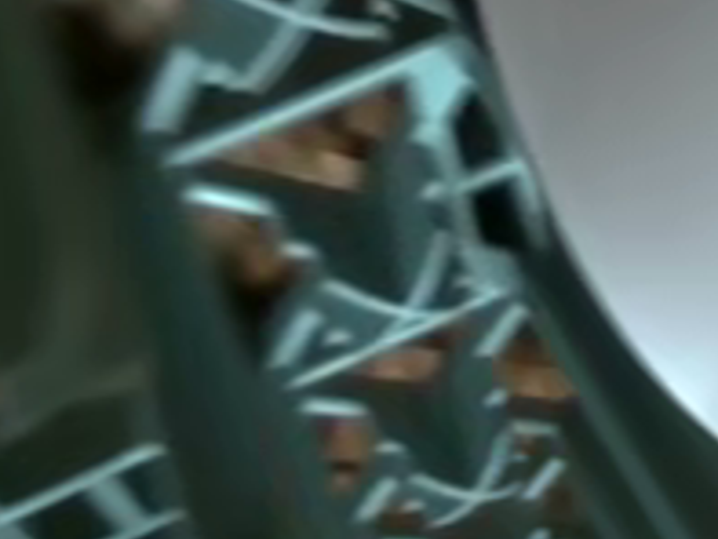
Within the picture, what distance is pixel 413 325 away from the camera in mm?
186

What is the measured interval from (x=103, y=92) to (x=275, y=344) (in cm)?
5.0

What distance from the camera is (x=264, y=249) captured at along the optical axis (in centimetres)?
17.1

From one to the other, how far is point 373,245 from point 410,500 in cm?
6.4

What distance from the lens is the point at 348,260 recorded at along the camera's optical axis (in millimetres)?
176

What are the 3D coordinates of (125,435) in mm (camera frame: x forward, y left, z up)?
(190, 36, -26)

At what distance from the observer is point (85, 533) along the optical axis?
20.2 cm

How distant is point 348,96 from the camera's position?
6.25 inches

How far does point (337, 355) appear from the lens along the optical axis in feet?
0.612

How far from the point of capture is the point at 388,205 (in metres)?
0.172

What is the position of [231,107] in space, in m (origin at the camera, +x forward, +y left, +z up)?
(0.155, 0.016, 0.021)

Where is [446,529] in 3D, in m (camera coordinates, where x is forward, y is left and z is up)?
(0.230, -0.017, -0.051)

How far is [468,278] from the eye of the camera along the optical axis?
0.599ft

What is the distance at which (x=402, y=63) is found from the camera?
15.7 cm
